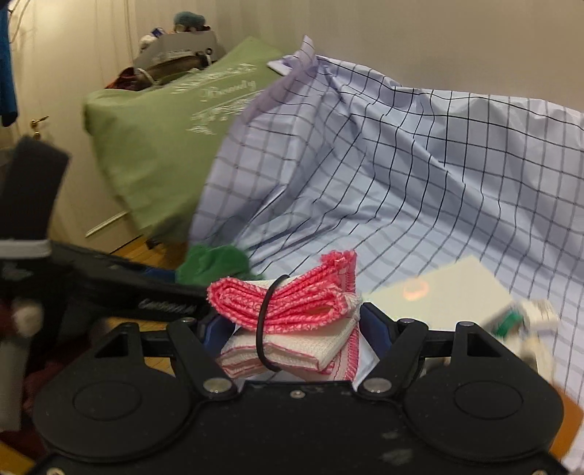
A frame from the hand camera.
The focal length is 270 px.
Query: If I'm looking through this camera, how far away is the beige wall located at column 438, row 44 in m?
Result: 0.341 metres
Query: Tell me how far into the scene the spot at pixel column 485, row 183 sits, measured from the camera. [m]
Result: 0.362 metres
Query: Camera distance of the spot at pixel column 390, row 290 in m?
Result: 0.280 metres
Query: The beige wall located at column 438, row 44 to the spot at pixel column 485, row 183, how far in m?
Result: 0.262 metres
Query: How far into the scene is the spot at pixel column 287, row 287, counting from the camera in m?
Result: 0.113 metres
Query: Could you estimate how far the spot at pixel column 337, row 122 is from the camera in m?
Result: 0.482 metres
